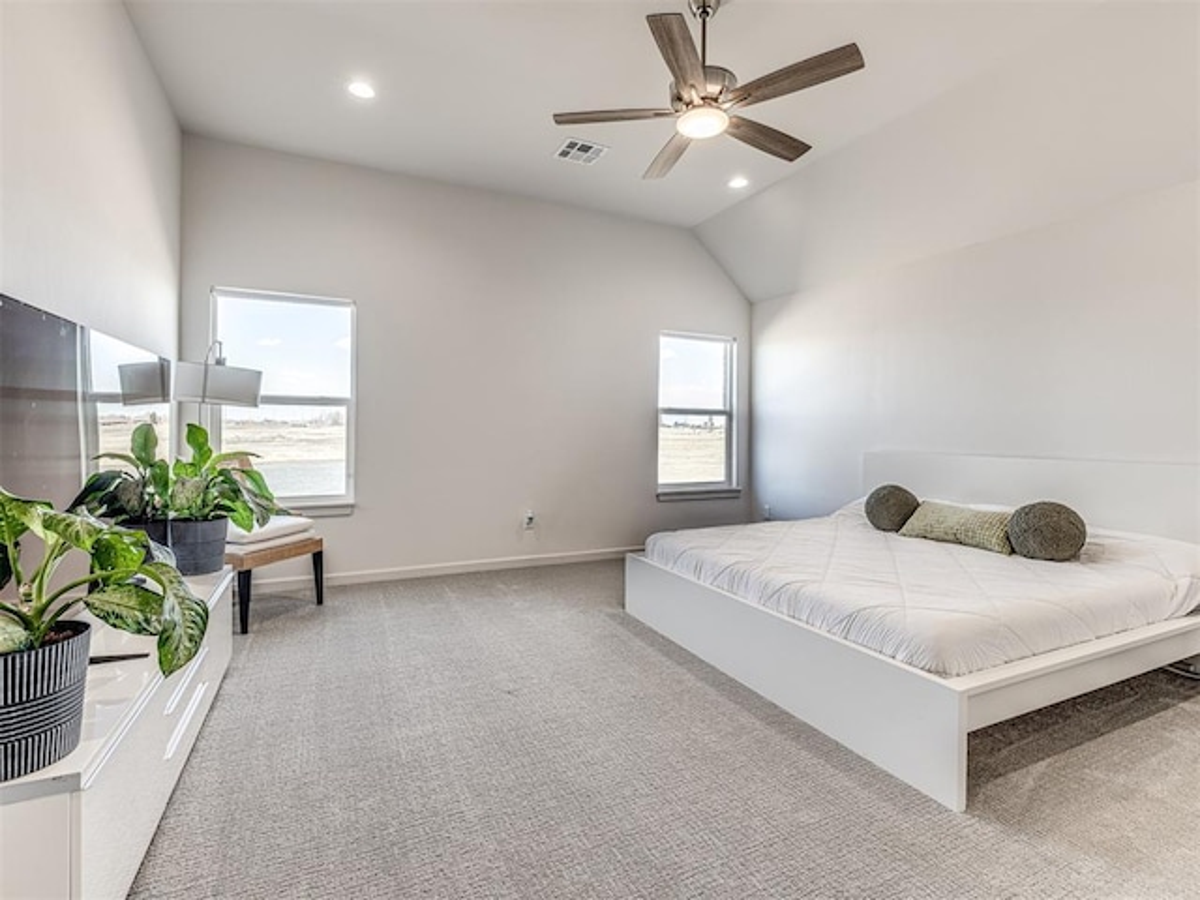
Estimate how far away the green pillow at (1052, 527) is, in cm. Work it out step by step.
Edge pixels: (1007, 532), (1087, 532)
True size ≈ 38.6 cm
Size in pixels = 1087 - 1007 = 80 px
Focal length ≈ 600 px
Depth = focal length * true size / size in pixels = 600 * 38.6 / 80 = 289.5 cm
